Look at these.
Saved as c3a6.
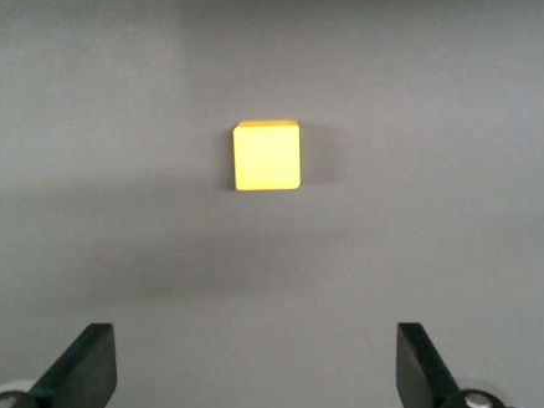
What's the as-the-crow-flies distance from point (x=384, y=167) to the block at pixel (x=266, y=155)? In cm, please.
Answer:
12
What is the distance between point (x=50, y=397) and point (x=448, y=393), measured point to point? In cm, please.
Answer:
9
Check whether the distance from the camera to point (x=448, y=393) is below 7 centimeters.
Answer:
no
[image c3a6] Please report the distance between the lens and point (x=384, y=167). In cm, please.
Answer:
43
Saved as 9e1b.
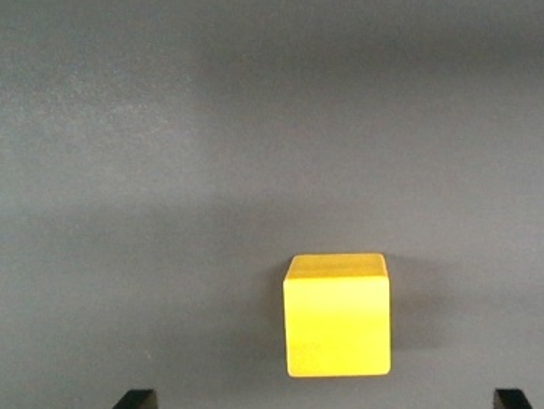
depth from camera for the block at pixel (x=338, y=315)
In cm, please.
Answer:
27
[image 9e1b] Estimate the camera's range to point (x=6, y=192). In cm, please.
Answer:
33
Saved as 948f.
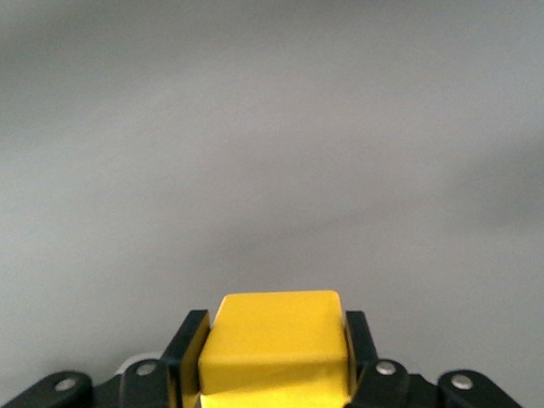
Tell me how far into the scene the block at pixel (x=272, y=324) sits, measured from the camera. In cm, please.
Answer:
15
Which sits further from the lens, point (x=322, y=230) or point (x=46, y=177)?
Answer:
point (x=46, y=177)
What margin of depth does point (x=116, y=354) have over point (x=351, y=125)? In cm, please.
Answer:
18
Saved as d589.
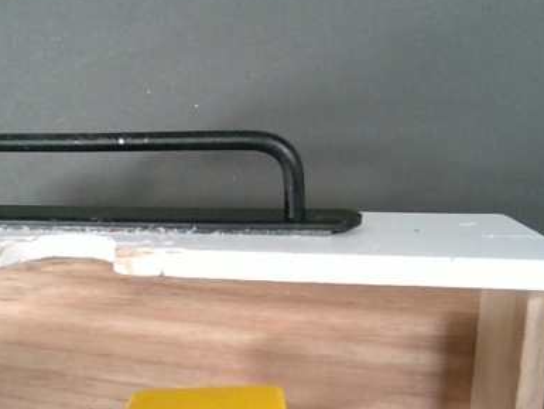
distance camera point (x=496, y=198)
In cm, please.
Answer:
34
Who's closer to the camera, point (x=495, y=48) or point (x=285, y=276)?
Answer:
point (x=285, y=276)
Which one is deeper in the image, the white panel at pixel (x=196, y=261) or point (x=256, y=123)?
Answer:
point (x=256, y=123)
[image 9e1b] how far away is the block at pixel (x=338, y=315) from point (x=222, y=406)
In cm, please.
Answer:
11
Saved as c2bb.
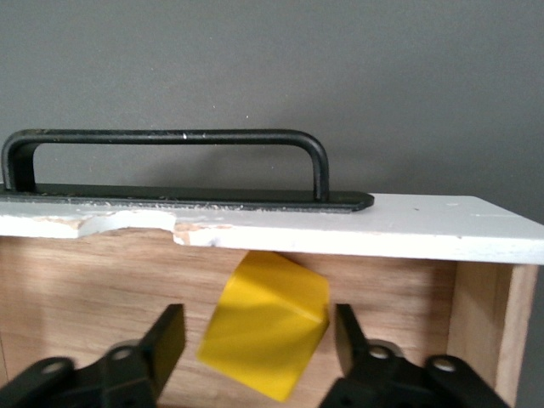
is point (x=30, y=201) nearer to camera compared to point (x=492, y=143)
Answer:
yes
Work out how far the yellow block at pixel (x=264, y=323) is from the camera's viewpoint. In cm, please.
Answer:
15
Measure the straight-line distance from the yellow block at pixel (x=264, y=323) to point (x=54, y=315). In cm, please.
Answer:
16
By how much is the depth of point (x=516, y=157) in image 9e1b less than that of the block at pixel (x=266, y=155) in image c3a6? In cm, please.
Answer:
8
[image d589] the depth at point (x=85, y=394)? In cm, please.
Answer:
24
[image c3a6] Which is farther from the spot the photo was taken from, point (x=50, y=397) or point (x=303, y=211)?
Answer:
point (x=303, y=211)
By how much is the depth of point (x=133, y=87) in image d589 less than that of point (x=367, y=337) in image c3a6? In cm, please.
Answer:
13
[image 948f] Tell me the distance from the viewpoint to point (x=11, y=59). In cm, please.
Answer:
39
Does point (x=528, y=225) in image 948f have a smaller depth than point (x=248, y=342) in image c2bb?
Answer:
no
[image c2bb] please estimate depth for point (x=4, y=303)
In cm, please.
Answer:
22
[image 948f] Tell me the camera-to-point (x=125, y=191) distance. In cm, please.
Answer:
41
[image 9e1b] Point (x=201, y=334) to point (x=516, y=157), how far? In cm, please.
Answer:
20
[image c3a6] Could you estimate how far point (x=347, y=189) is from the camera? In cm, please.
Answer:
43
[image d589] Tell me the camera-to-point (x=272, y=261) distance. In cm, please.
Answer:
16
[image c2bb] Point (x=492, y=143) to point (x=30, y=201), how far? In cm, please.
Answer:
32
